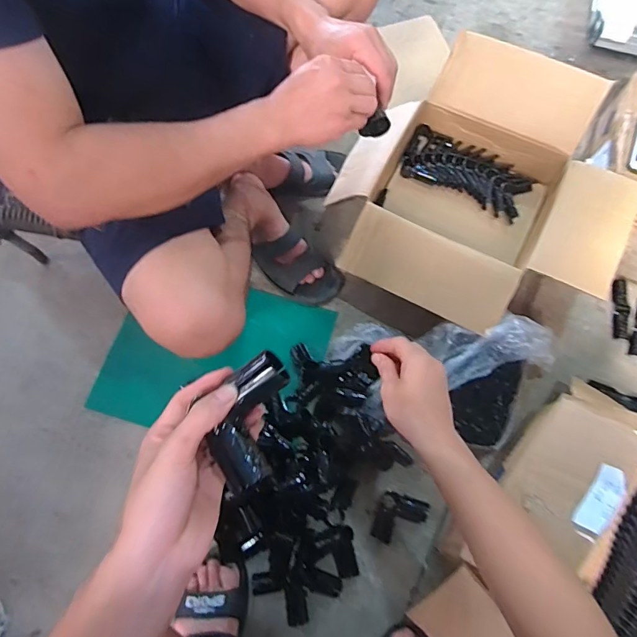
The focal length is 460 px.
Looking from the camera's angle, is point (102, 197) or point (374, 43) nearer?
point (102, 197)

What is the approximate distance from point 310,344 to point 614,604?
0.614 metres

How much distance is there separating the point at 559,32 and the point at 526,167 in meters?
0.502

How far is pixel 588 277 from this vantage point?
0.786 meters

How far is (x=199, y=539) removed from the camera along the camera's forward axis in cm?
32.7

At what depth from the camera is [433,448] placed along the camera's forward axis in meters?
0.457

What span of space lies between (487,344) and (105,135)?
64.1 centimetres

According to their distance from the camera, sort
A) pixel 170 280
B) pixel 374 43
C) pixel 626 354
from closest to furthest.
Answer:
1. pixel 170 280
2. pixel 374 43
3. pixel 626 354

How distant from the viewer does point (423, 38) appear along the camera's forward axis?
1101 mm

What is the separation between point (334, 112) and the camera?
0.527m

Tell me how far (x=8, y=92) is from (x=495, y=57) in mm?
827

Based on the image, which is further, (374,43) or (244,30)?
(244,30)

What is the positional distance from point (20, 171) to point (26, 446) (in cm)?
59.3

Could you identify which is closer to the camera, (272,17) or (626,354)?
(272,17)

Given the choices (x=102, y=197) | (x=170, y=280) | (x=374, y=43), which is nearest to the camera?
(x=102, y=197)

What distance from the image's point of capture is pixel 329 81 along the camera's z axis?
1.674ft

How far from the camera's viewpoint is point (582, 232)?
801mm

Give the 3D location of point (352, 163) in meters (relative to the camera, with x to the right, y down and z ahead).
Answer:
(0.070, -0.316, 0.931)

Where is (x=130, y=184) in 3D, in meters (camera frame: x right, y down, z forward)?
(-0.195, -0.139, 0.473)

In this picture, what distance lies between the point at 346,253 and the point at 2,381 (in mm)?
683

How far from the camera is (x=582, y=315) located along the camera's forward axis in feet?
2.950

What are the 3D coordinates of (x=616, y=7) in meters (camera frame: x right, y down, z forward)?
(0.633, -0.661, 0.967)

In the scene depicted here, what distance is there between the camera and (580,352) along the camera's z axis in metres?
0.885
